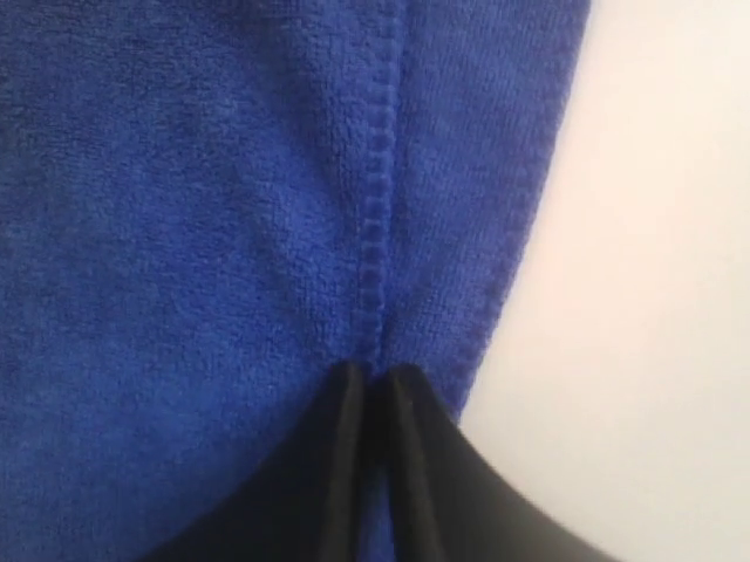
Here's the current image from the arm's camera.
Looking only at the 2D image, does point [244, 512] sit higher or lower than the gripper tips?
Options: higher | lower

lower

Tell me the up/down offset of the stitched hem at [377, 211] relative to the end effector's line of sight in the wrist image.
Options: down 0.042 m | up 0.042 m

up 0.042 m

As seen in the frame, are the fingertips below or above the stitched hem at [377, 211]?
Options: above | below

below

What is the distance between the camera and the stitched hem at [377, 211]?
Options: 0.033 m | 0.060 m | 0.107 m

0.107 m

